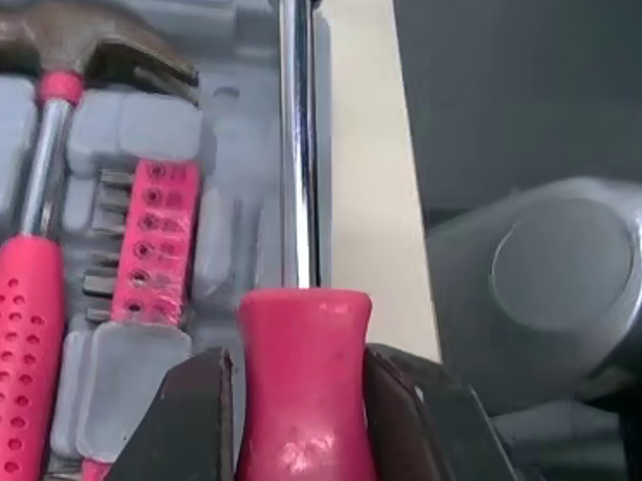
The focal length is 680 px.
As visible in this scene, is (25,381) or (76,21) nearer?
(25,381)

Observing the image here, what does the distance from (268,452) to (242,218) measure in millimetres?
103

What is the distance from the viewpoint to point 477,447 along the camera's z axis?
0.225ft

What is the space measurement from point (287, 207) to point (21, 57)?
0.12 metres

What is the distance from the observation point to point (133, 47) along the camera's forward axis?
0.19 meters

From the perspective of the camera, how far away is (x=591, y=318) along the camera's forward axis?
0.879 feet

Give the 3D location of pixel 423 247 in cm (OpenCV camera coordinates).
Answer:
(2.9, 0.2, 19.9)

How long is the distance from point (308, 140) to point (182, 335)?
61mm

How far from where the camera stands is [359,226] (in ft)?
0.65

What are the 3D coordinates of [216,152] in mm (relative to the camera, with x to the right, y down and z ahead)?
(-29, -24, 187)

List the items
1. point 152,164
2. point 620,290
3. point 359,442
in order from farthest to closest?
point 620,290, point 152,164, point 359,442

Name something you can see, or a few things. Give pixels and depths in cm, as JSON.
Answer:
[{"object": "hammer", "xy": [11, 371], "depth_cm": 13.5}]

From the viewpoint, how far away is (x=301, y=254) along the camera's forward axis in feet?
0.34

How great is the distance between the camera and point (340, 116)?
215 mm

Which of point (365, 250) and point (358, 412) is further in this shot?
point (365, 250)

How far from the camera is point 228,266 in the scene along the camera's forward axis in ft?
0.54

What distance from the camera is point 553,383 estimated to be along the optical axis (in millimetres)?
283

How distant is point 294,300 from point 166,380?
0.02m
